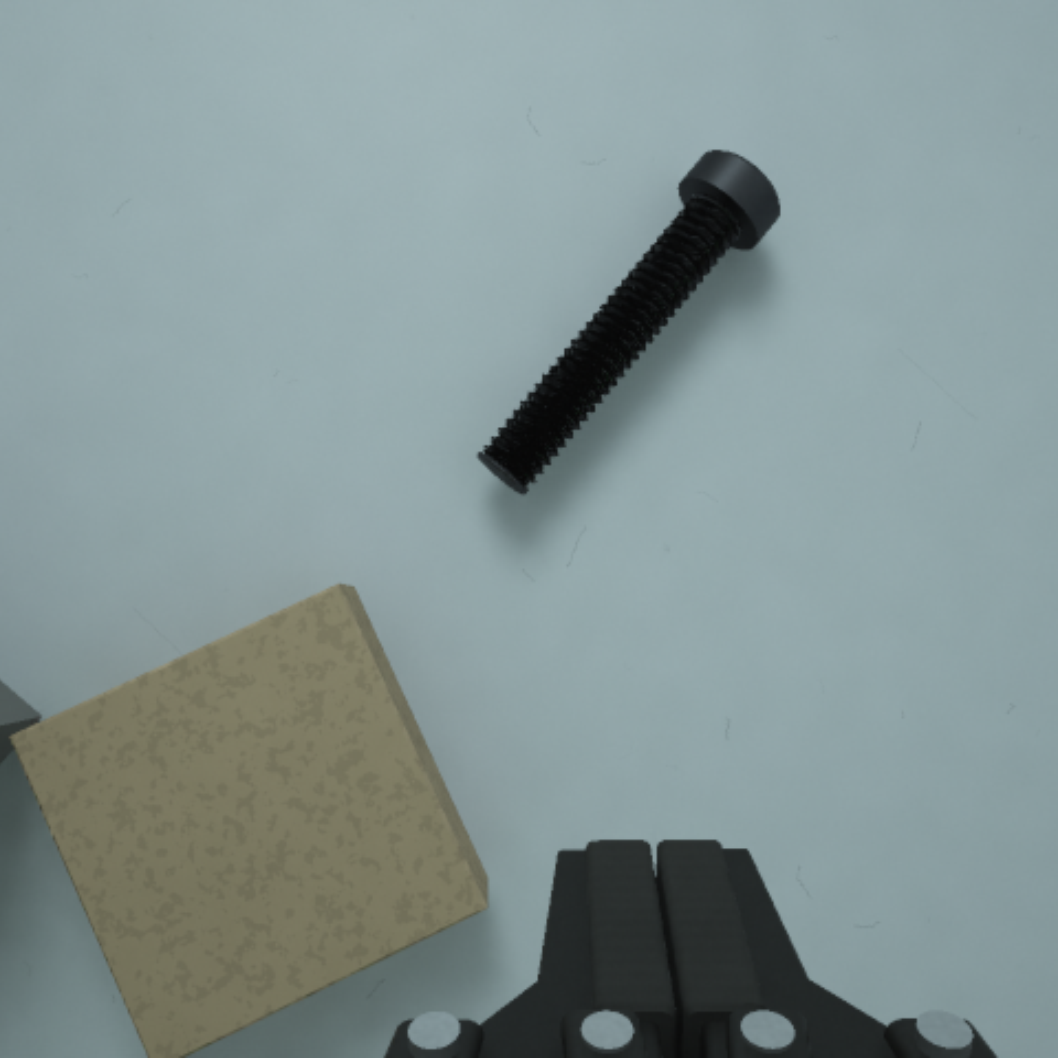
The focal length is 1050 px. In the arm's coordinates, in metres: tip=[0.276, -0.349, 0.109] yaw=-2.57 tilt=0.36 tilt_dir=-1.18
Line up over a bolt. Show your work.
Bolt: pixel (635, 311)
Spot straight below the gripper: (568, 753)
Gap right in the image ≈ 0.016 m
Gap up in the image ≈ 0.108 m
Image right, in the arm's axes = (cos(yaw), sin(yaw)) = (cos(-2.57), sin(-2.57)) = (-0.841, -0.541)
Image up, in the arm's axes = (-sin(yaw), cos(yaw)) = (0.541, -0.841)
Move = gap right · image right + gap up · image up = 0.016 · (-0.841, -0.541) + 0.108 · (0.541, -0.841) = (0.045, -0.099) m
Goal = tip + move = (0.276, -0.349) + (0.045, -0.099) = (0.321, -0.448) m
Distance to move = √(0.045² + (-0.099)²) = 0.109 m
Lined up before moving (within 0.02 m)? 0.109 ≥ 0.02, so no
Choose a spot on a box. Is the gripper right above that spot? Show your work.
Box: pixel (252, 823)
Spot straight below the gripper: (568, 753)
Gap right in the image ≈ -0.072 m
Gap up in the image ≈ -0.011 m
Image right, in the arm's axes = (cos(yaw), sin(yaw)) = (cos(-2.57), sin(-2.57)) = (-0.841, -0.541)
Image up, in the arm's axes = (-sin(yaw), cos(yaw)) = (0.541, -0.841)
Move = gap right · image right + gap up · image up = -0.072 · (-0.841, -0.541) + (-0.011) · (0.541, -0.841) = (0.055, 0.048) m
Goal = tip + move = (0.276, -0.349) + (0.055, 0.048) = (0.331, -0.301) m
Distance to move = √(0.055² + 0.048²) = 0.073 m
Lined up (within 0.02 m)? 0.073 ≥ 0.02, so no
